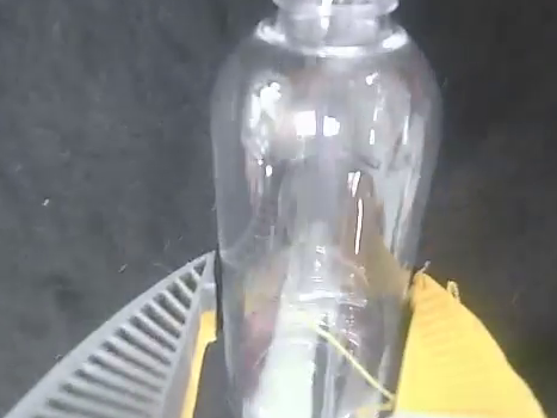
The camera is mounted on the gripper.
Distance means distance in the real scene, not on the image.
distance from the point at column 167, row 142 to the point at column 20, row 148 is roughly 4.0 cm
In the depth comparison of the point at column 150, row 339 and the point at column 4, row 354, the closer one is the point at column 150, row 339.
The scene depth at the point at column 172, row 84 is 14.4 cm.
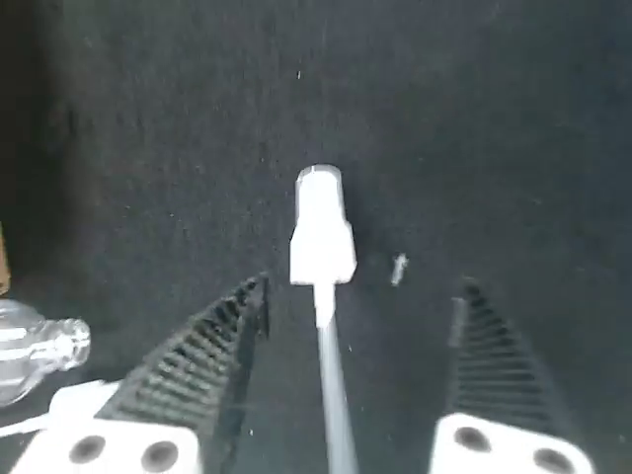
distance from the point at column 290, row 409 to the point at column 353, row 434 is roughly 3.1 cm
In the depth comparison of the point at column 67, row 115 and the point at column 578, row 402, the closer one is the point at column 67, row 115.
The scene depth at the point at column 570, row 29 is 17.9 cm.
